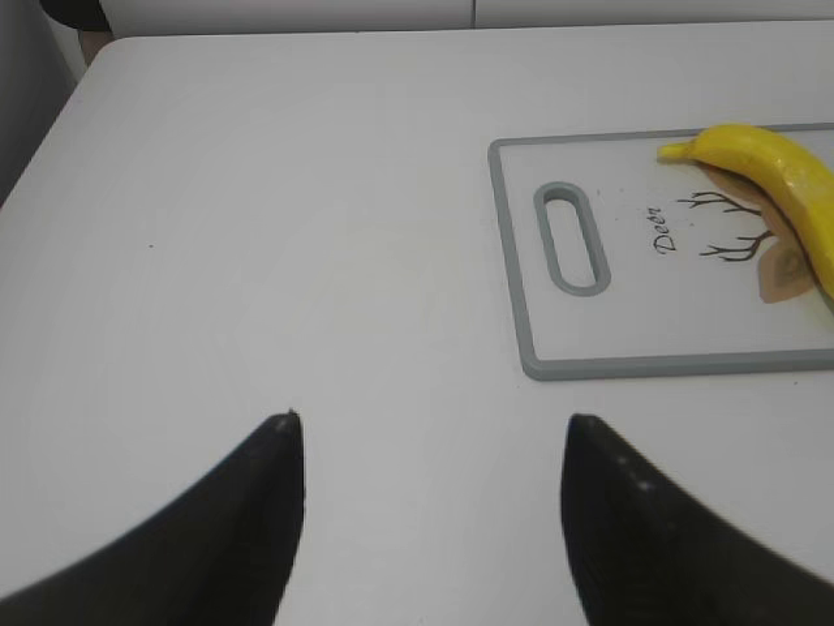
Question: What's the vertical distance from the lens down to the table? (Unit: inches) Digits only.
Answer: 13.0

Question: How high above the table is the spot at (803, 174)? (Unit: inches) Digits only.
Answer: 1.5

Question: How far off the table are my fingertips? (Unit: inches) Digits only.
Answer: 8.6

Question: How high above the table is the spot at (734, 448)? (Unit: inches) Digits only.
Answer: 0.0

